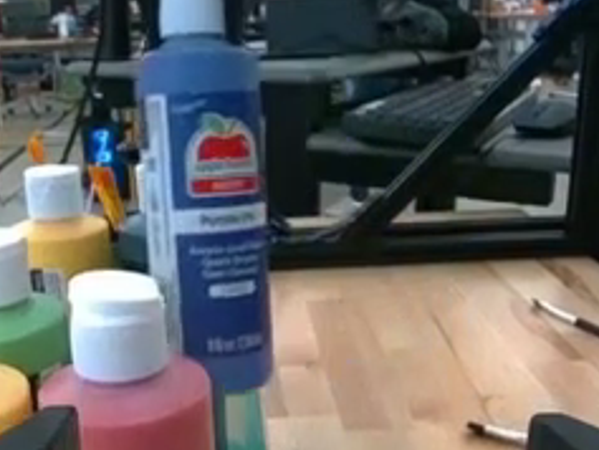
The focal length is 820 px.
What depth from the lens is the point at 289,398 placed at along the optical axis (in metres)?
0.55

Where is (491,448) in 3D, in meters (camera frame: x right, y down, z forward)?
(0.113, 0.134, 0.487)

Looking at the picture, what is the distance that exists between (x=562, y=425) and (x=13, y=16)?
17.095 feet

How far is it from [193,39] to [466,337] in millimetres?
407

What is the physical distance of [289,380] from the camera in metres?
0.57

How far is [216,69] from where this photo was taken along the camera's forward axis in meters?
0.30

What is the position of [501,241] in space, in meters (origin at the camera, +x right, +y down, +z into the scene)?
(0.196, 0.018, 0.824)

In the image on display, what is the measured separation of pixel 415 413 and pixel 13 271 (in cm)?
30.6

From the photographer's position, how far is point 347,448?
1.601ft

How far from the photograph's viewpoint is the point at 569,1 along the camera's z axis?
2.503ft

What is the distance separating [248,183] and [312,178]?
84.1 cm

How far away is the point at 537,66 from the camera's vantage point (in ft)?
2.62

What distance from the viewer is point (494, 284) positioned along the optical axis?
744 millimetres

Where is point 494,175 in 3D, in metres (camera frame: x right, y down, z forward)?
(0.220, -0.054, 0.966)

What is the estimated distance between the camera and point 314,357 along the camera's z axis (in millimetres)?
608

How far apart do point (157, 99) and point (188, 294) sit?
74 millimetres

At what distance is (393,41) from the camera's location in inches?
53.90
